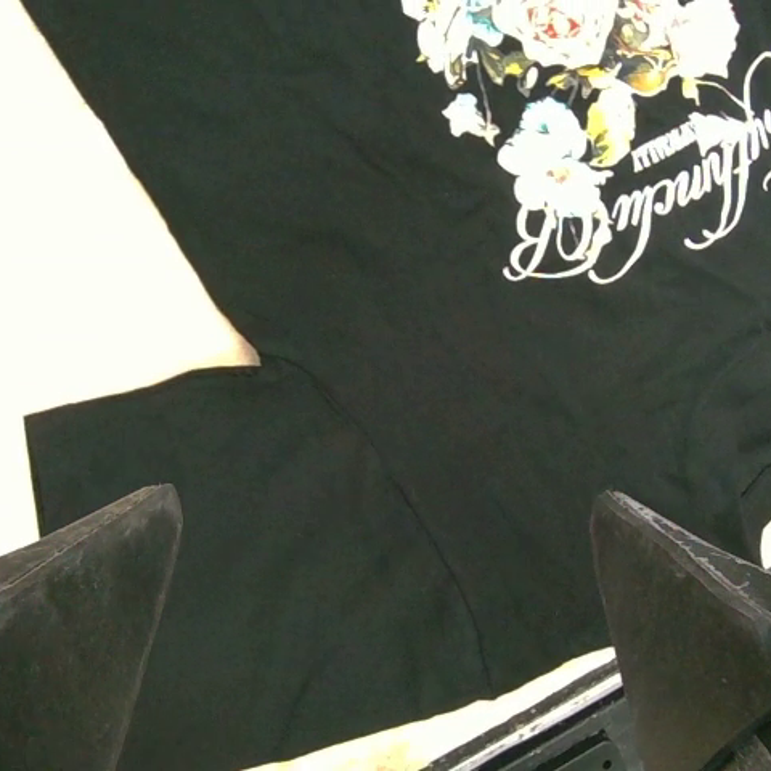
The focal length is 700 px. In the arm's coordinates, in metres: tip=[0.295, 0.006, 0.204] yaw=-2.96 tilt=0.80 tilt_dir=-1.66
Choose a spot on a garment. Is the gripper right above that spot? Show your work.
Garment: pixel (633, 241)
Going straight down, the gripper lands at: (291, 410)
Gap right in the image ≈ 0.184 m
Gap up in the image ≈ 0.088 m
Image right, in the arm's axes = (cos(yaw), sin(yaw)) = (cos(-2.96), sin(-2.96)) = (-0.984, -0.181)
Image up, in the arm's axes = (-sin(yaw), cos(yaw)) = (0.181, -0.984)
Move = gap right × image right + gap up × image up = 0.184 × (-0.984, -0.181) + 0.088 × (0.181, -0.984) = (-0.165, -0.120) m
New position = tip + move = (0.295, 0.006) + (-0.165, -0.120) = (0.130, -0.114) m
Length of the move = √((-0.165)² + (-0.120)²) = 0.204 m
Lined up (within 0.02 m)? 0.204 ≥ 0.02, so no
